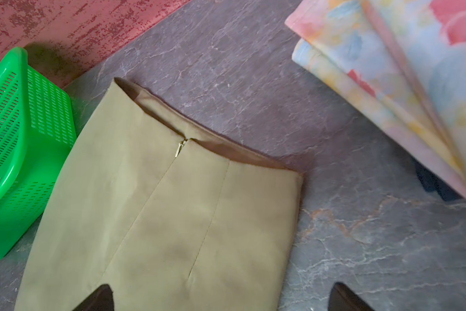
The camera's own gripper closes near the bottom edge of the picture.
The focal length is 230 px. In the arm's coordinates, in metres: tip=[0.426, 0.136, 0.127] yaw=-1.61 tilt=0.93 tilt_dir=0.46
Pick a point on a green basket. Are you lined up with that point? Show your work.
Green basket: at (31, 112)
Spot straight below the gripper: (285, 273)
Gap right in the image: about -0.310 m
Gap up in the image: about 0.186 m
Image right, in the arm's axes = (cos(yaw), sin(yaw)) = (cos(-1.61), sin(-1.61)) = (-0.039, -0.999)
Image up, in the arm's axes = (-sin(yaw), cos(yaw)) = (0.999, -0.039)
Move = gap right * image right + gap up * image up = -0.310 * (-0.039, -0.999) + 0.186 * (0.999, -0.039) = (0.198, 0.302) m
New position = tip + move = (0.426, 0.136) + (0.198, 0.302) = (0.624, 0.438) m
Length of the move = sqrt(0.198^2 + 0.302^2) = 0.361 m
Lined up (within 0.02 m)? 0.361 >= 0.02, so no
